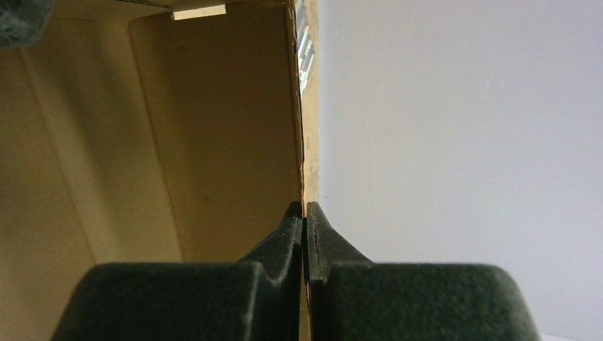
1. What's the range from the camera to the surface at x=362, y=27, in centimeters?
Around 53.0 cm
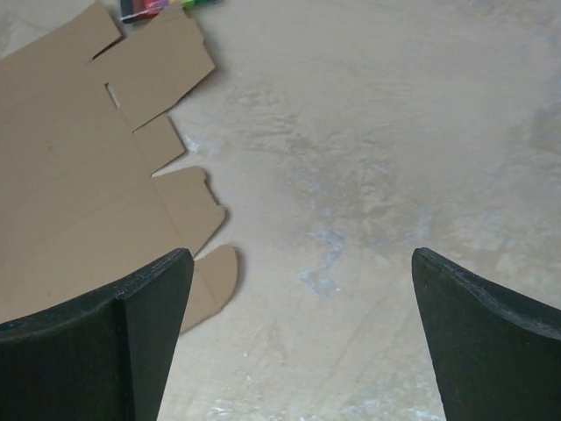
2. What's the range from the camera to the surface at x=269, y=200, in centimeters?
Around 34.2 cm
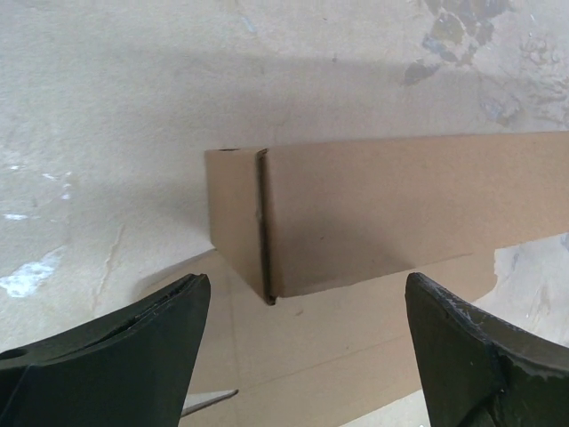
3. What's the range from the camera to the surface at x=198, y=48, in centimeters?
Around 19.5 cm
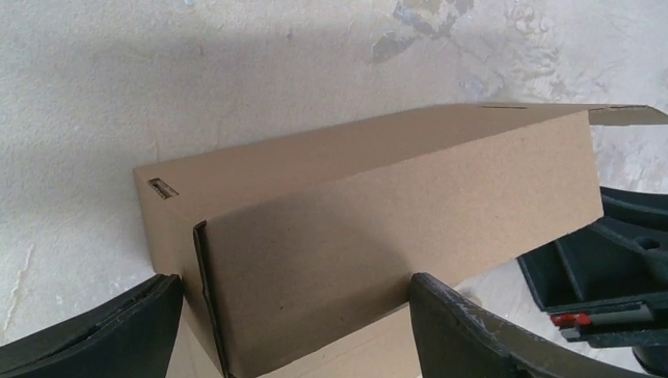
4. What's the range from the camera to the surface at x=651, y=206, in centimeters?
Around 23.4 cm
